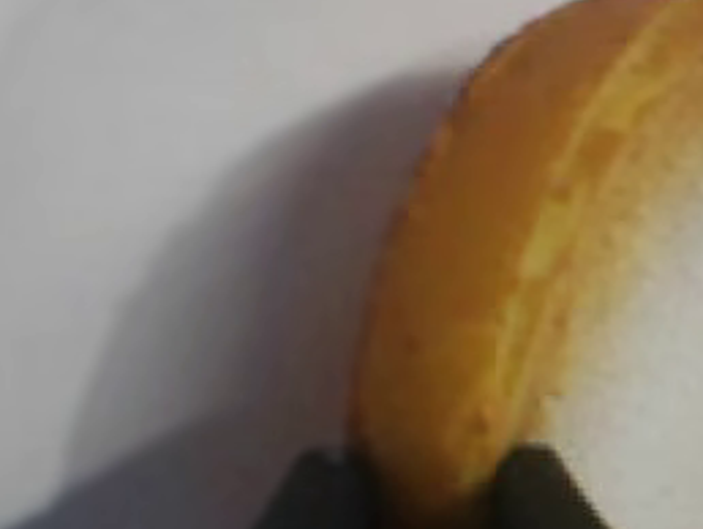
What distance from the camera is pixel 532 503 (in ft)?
0.342

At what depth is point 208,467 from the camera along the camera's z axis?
0.139m

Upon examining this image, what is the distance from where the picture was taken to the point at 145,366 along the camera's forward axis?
0.133m

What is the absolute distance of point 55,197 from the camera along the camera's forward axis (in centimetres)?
12.6

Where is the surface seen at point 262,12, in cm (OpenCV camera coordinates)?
(-0.9, -2.5, 13.4)

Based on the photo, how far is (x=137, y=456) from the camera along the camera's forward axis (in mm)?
135

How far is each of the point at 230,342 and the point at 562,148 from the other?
0.136 ft

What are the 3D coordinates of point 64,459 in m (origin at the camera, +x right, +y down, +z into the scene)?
(-0.028, 0.019, 0.130)

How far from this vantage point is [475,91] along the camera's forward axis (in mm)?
127

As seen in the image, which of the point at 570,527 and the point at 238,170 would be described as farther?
the point at 238,170

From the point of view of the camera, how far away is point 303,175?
0.140m

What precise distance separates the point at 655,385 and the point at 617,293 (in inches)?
0.55

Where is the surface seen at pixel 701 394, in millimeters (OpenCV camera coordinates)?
(37, 14, 140)

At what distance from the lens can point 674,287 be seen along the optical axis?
5.22 inches

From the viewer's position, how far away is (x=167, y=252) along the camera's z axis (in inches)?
5.23

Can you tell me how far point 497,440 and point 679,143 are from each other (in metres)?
0.035

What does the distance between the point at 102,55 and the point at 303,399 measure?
0.140ft

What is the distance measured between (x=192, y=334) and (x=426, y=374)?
0.098ft

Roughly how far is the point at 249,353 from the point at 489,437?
0.115 ft
